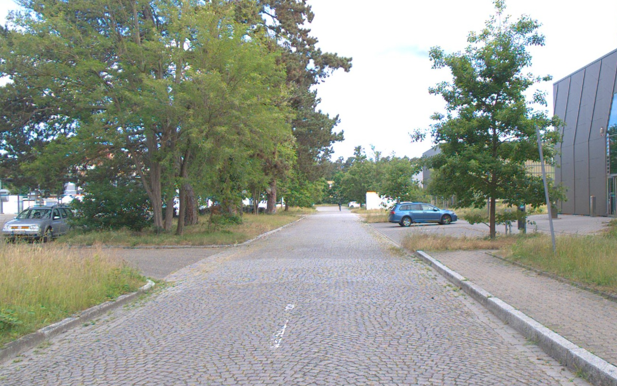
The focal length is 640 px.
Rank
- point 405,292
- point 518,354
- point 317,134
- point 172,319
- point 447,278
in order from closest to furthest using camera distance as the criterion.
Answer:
point 518,354 < point 172,319 < point 405,292 < point 447,278 < point 317,134

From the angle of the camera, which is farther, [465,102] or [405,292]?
[465,102]

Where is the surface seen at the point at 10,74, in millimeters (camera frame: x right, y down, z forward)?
(-12260, -4641, 26926)

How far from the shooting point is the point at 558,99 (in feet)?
159

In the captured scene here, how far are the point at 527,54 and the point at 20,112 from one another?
77.9 ft

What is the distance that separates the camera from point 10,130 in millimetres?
29979

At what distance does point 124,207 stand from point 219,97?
5978mm

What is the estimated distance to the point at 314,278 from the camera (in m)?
13.2

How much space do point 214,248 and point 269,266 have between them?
27.9ft

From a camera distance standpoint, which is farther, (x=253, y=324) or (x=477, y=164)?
(x=477, y=164)

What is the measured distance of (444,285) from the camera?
12347mm

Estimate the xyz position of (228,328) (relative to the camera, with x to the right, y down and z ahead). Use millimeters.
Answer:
(-1001, 1618, 8028)

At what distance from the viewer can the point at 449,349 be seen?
681 cm

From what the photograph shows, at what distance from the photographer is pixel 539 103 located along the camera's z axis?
61.6ft

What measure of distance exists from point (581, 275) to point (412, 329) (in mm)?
4488

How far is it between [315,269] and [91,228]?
47.8 ft

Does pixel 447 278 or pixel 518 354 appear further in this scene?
pixel 447 278

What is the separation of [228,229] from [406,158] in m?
24.6

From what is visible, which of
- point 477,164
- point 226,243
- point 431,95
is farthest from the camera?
point 226,243

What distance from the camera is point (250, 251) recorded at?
21740 millimetres

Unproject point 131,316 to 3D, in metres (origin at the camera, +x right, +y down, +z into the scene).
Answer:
(-2.63, 1.75, 9.65)

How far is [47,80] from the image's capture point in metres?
27.3

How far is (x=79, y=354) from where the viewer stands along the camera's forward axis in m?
7.21
